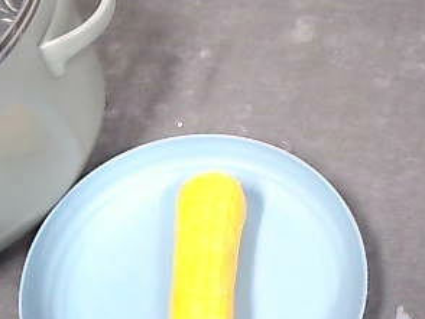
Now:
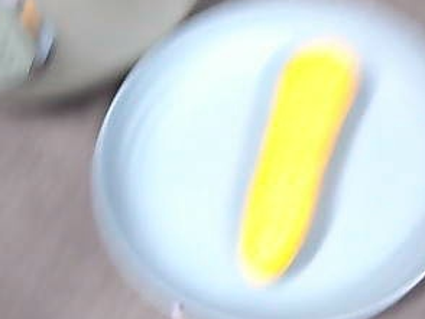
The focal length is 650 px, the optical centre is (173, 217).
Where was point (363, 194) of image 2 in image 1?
[277, 291]
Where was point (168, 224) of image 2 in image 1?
out of view
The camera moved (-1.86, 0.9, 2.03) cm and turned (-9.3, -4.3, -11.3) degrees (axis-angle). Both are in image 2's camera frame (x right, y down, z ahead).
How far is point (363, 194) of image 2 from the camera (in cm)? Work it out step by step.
In image 1: (277, 291)
Lens distortion: small
Corrected for the turn = (277, 291) rotated by (9.3, 4.3, 11.3) degrees = (320, 210)
Disparity in x = 320 − 363 = -43 px
Pixels from centre = 320 − 173 = 147 px
Depth = (focal length × move right − pixels from centre × move ahead) ÷ disparity = (650 × (-1.86) − 147 × 2.03) ÷ (-43) = (-1209 − 298.41) ÷ (-43) = -1507.41 ÷ (-43) = 35.1 cm
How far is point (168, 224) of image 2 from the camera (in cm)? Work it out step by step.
In image 1: out of view, so can't triangulate
Depth by eye ≈ 36.3 cm
